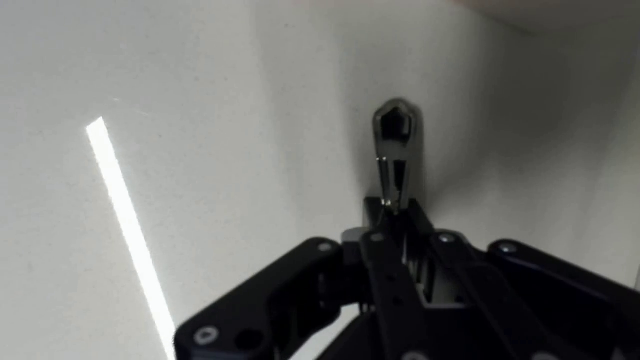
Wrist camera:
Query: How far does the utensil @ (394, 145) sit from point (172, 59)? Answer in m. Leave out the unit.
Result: 0.099
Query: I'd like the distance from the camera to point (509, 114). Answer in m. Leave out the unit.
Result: 0.164
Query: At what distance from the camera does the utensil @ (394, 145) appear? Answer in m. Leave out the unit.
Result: 0.155
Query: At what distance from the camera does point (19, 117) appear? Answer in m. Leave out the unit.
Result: 0.157
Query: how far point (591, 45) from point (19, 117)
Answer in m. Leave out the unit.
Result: 0.246
